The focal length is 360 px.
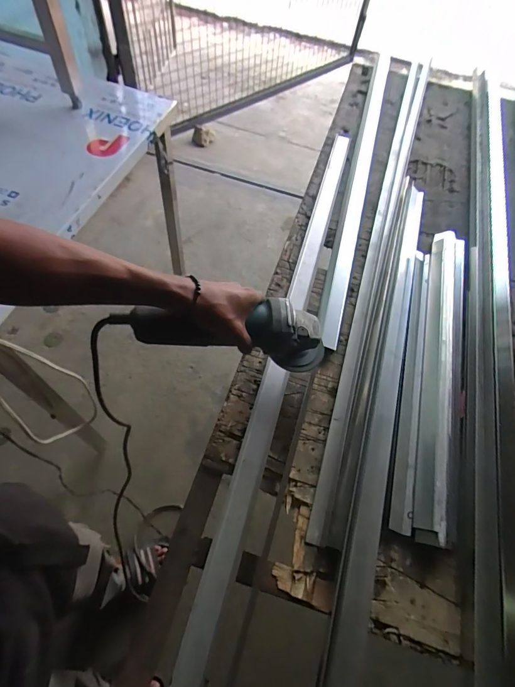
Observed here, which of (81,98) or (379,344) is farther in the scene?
(81,98)

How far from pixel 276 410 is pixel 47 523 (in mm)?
341

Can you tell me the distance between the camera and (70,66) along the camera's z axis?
2.661 ft

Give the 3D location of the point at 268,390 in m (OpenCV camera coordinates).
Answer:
(0.018, 0.076, 0.583)

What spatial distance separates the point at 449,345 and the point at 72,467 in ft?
3.83

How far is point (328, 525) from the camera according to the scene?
1.629ft

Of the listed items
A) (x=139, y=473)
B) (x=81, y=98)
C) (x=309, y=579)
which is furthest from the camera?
(x=139, y=473)

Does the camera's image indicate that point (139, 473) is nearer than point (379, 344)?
No

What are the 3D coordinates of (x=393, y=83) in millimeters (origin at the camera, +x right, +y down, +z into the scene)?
(441, -841, 1162)

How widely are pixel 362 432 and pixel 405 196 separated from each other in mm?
602

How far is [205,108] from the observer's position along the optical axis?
7.521 feet

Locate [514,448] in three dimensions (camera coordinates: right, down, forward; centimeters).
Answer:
(42.1, 17.1, 58.7)

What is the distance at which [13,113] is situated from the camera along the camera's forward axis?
935 millimetres

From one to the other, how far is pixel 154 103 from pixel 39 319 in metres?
1.02

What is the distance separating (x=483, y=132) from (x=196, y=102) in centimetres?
181.8

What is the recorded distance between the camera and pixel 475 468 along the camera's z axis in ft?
1.87

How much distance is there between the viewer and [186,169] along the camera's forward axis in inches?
83.75

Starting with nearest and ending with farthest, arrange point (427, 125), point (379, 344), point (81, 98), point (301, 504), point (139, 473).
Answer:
point (301, 504) < point (379, 344) < point (81, 98) < point (427, 125) < point (139, 473)

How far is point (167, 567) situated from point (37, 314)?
1.39 metres

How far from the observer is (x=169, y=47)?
2.06 meters

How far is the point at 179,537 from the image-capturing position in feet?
1.60

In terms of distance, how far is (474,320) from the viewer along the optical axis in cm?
70.3

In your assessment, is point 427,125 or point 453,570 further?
point 427,125
